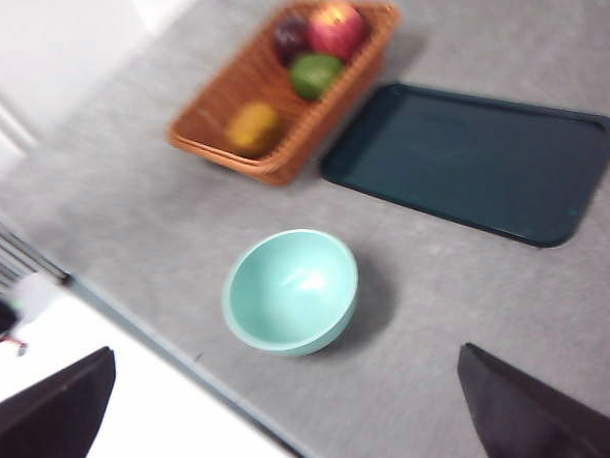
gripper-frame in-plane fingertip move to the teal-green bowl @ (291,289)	Right 0.4 cm, down 12.7 cm.
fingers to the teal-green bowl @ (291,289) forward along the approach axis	29.8 cm.
